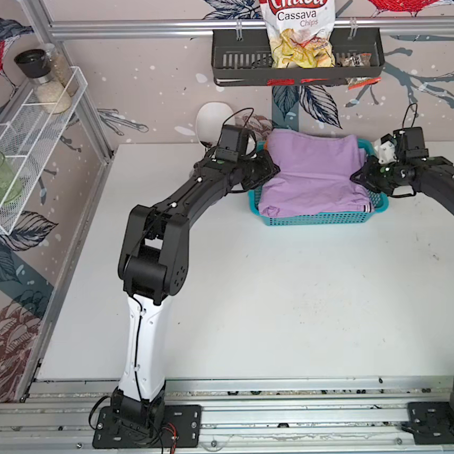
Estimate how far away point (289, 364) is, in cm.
83.7
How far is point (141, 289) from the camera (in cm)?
60.9
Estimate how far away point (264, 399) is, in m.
0.80
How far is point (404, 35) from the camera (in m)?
1.02
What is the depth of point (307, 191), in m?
0.99
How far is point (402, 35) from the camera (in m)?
1.02
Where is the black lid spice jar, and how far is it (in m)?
(36, 64), 0.798 m
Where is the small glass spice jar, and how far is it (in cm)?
(61, 69), 87.0 cm
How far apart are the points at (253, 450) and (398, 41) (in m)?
1.00
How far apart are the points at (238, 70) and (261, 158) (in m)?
0.23
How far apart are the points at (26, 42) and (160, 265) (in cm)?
68.8
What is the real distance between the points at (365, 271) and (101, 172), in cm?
87.8
